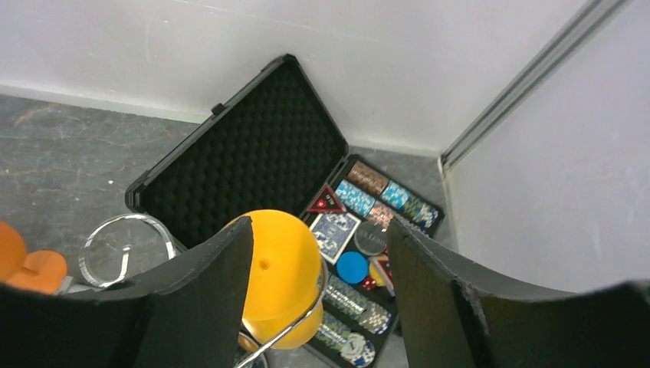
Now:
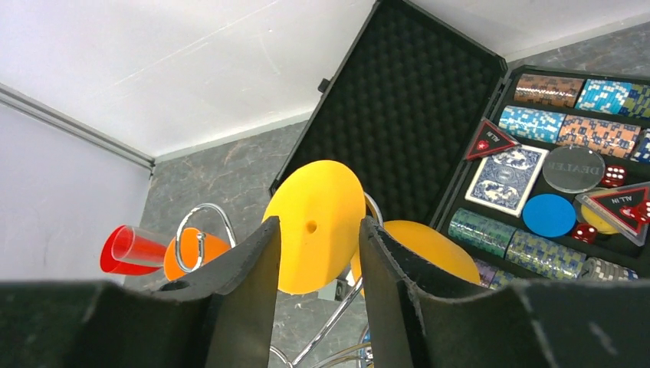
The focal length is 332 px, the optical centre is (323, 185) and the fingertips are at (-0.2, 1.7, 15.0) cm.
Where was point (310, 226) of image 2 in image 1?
[263, 263]
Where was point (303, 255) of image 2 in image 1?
[255, 287]
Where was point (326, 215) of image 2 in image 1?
[282, 257]
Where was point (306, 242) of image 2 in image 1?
[259, 276]
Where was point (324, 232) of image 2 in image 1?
[281, 271]
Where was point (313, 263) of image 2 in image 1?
[264, 296]
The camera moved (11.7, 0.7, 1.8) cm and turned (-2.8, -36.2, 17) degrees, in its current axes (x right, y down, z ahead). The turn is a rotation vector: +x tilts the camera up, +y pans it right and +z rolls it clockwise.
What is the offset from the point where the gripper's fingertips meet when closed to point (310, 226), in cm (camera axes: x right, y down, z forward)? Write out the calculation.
Match in image 1: (263, 263)
Lens distortion: small
Corrected for the turn = (263, 263) rotated by (2.8, 36.2, -17) degrees = (508, 235)
Parallax in x = 508 − 310 = 198 px
Pixels from centre = 508 − 323 = 185 px
Depth = (focal length × move right − pixels from centre × move ahead) ÷ parallax = (332 × 11.7 − 185 × 1.8) ÷ 198 = (3884.4 − 333) ÷ 198 = 3551.4 ÷ 198 = 17.9 cm
Right of the camera = (x − centre x) × depth ÷ focal length = (310 − 323) × 17.9 ÷ 332 = -0.7 cm
Down from the camera = (y − centre y) × depth ÷ focal length = (226 − 185) × 17.9 ÷ 332 = 2.2 cm
From the fingertips = (right, down, depth) − fingertips = (-0.7, 2.2, 17.9) − (-0.2, 1.7, 15.0) = (-0.5, 0.5, 2.9) cm
Would the fingertips close on that exact spot? no
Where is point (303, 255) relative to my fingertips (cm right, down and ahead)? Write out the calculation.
Match in image 1: (255, 287)
Lens distortion: small
Corrected for the turn = (255, 287) rotated by (2.8, 36.2, -17) degrees = (507, 262)
Parallax in x = 507 − 303 = 204 px
Pixels from centre = 507 − 323 = 184 px
Depth = (focal length × move right − pixels from centre × move ahead) ÷ parallax = (332 × 11.7 − 184 × 1.8) ÷ 204 = (3884.4 − 331.2) ÷ 204 = 3553.2 ÷ 204 = 17.4 cm
Right of the camera = (x − centre x) × depth ÷ focal length = (303 − 323) × 17.4 ÷ 332 = -1.0 cm
Down from the camera = (y − centre y) × depth ÷ focal length = (255 − 185) × 17.4 ÷ 332 = 3.7 cm
From the fingertips = (right, down, depth) − fingertips = (-1.0, 3.7, 17.4) − (-0.2, 1.7, 15.0) = (-0.8, 2.0, 2.4) cm
Would the fingertips close on that exact spot? no
